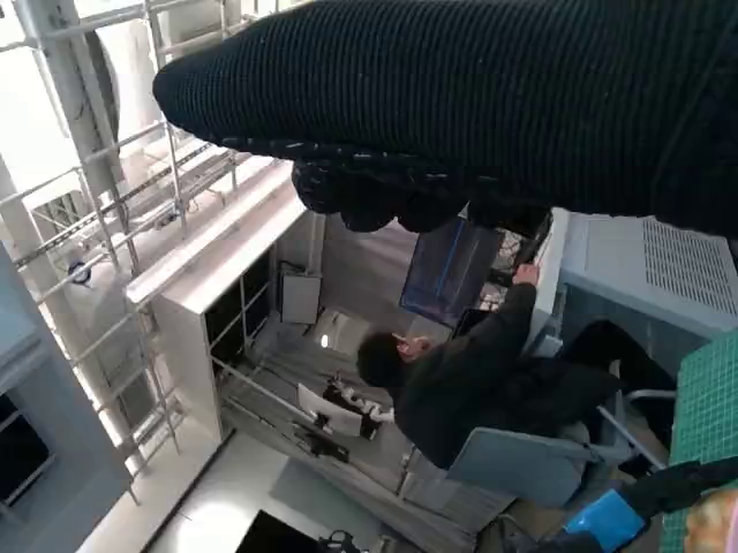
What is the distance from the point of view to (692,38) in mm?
51

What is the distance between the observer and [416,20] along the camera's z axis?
2.55 inches

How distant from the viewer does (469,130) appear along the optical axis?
64mm

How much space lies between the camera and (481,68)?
0.202 feet

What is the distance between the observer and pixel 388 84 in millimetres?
66

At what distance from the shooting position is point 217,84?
77mm

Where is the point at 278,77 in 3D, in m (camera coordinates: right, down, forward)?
(-0.014, -0.031, 0.072)

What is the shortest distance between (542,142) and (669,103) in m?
0.014

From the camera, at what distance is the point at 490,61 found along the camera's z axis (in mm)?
61

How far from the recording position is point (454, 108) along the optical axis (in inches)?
2.52

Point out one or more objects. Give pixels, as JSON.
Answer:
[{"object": "seated person", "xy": [461, 393]}]

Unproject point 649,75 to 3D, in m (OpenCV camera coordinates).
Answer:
(0.033, -0.023, 0.054)

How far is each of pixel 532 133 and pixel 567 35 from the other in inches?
0.48
